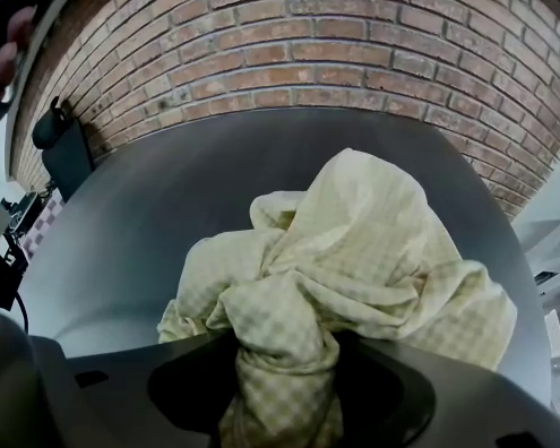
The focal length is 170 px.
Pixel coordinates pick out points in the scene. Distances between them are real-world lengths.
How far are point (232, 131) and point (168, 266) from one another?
1.046 feet

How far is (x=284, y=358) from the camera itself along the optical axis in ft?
0.19

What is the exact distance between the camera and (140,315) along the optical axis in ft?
0.43

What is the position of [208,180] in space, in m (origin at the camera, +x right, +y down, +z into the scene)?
(-0.105, -0.066, 0.247)

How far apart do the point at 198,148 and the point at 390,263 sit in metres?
0.39

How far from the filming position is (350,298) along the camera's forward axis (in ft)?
0.23

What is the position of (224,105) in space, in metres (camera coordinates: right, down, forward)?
(-0.161, -0.347, 0.454)

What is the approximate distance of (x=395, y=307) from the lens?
0.06m

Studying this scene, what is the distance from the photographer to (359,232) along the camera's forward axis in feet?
0.29

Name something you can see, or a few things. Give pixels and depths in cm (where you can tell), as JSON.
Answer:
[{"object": "cloth", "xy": [359, 261], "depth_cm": 7.8}, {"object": "brick wall", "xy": [312, 34]}]

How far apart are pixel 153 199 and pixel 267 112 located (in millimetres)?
347

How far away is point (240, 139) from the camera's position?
1.068 feet

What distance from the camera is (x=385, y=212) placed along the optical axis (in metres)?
0.09

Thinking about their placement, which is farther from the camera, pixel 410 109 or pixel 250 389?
pixel 410 109

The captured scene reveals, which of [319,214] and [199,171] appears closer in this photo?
[319,214]

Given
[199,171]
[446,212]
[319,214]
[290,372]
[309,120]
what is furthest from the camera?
[309,120]

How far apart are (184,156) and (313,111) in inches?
12.32

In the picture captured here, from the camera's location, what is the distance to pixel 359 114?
36.4 centimetres
